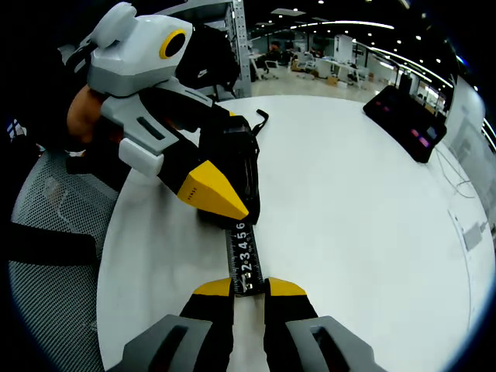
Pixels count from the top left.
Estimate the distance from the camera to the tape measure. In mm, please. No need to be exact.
114 mm.
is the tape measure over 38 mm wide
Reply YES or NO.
NO.
